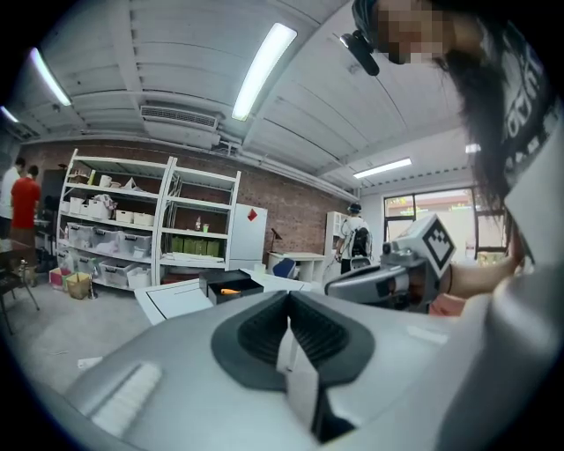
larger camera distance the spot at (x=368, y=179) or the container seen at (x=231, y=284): spot at (x=368, y=179)
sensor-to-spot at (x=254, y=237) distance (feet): 6.8
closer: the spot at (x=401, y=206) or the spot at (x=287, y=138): spot at (x=287, y=138)
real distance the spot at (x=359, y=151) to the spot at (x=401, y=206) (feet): 8.0
